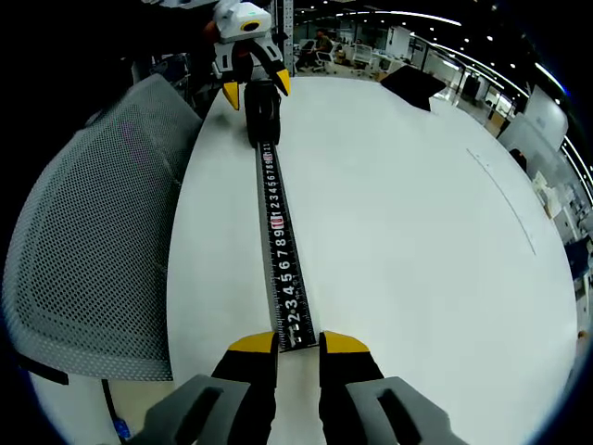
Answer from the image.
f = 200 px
How wide is the tape measure, for grasping purposes (inches)? Leave out the unit. 1.0
